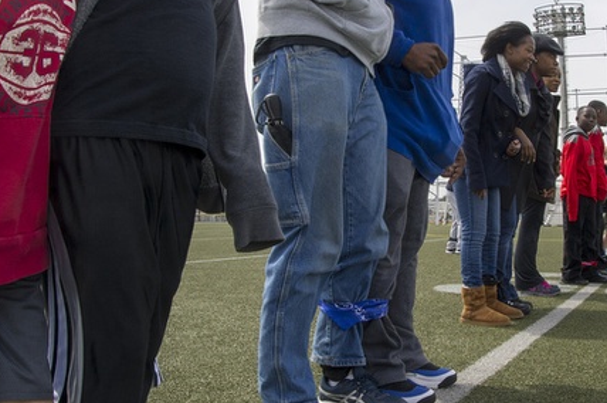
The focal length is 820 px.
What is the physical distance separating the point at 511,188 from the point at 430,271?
3.23 meters

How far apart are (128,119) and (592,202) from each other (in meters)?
6.76

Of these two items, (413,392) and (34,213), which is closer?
(34,213)

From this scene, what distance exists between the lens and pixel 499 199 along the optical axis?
5.45 meters

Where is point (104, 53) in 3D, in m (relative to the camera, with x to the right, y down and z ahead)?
(-0.37, -0.28, 1.60)

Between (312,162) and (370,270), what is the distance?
0.51m

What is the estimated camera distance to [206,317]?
16.9 feet

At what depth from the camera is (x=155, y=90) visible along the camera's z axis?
160 centimetres

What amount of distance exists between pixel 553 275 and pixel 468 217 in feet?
12.7

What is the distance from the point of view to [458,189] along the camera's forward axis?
501cm

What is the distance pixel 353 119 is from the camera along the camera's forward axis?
255 cm

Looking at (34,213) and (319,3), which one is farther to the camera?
(319,3)

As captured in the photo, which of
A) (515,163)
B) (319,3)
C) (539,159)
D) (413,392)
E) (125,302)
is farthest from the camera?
(539,159)

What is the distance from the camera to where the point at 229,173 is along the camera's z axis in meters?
1.90

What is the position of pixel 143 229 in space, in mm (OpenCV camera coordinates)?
(-290, 51, 1578)

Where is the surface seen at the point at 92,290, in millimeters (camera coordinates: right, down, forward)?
(-372, 159, 1540)

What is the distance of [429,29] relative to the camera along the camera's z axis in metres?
3.11

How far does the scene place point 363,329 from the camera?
3.09 metres

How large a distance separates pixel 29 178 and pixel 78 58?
0.25 metres

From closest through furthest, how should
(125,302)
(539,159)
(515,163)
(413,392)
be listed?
(125,302), (413,392), (515,163), (539,159)

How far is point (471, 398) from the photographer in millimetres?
2992

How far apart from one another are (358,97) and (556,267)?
24.3 ft

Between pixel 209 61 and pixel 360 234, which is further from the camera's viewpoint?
pixel 360 234
